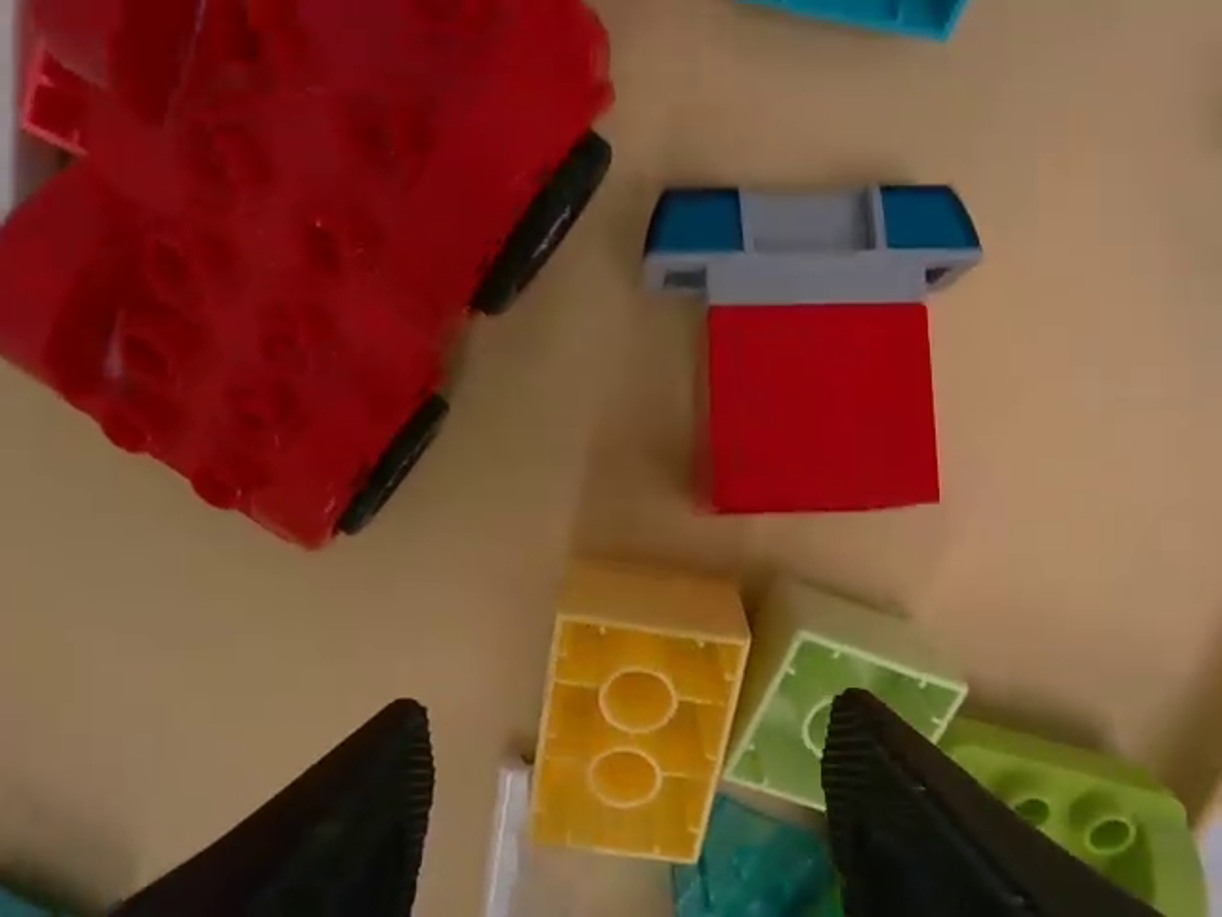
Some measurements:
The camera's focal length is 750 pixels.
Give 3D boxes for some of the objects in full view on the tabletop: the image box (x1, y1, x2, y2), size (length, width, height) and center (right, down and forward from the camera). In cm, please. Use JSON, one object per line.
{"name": "red toy block", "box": [705, 304, 939, 514], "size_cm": [3.3, 2.8, 2.9], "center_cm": [3.1, -1.0, 11.8]}
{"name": "gray and blue toy piece", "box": [643, 185, 981, 306], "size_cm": [5.0, 1.7, 1.7], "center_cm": [3.1, -3.4, 11.7]}
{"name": "yellow toy block", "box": [531, 562, 750, 862], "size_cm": [4.9, 3.2, 2.3], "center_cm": [0.4, 4.6, 14.0]}

